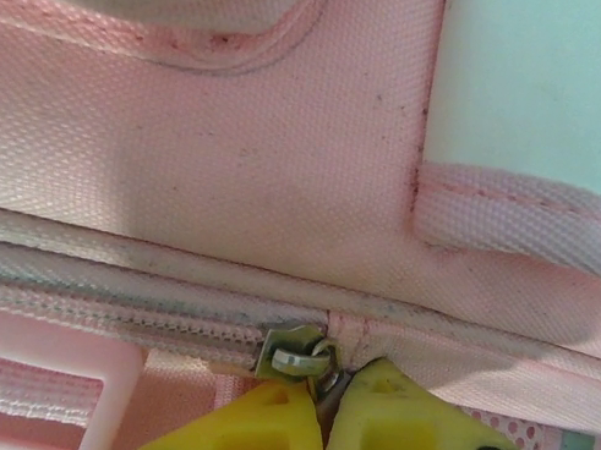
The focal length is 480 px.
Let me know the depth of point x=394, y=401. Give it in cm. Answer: 7.6
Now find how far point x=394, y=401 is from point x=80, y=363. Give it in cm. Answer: 5.1
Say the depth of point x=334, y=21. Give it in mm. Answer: 77
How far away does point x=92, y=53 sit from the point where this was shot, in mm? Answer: 73
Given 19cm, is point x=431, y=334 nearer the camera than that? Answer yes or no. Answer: Yes.
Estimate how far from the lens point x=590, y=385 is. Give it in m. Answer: 0.095
